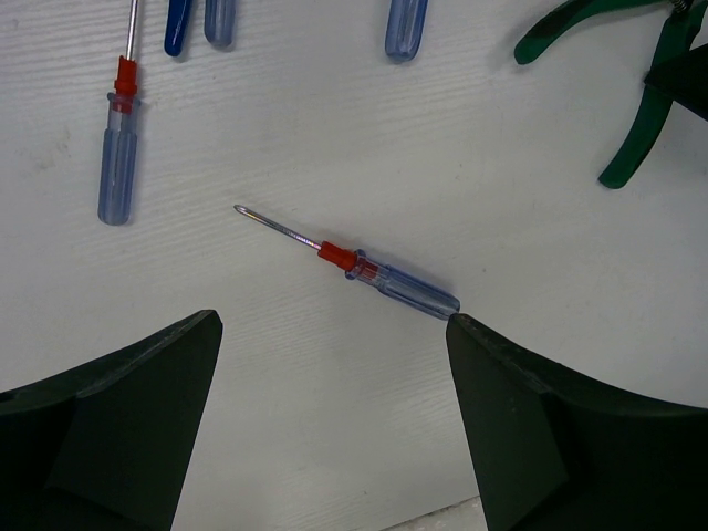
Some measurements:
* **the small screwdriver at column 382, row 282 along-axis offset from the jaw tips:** 8.5 centimeters
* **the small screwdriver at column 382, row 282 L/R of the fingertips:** right
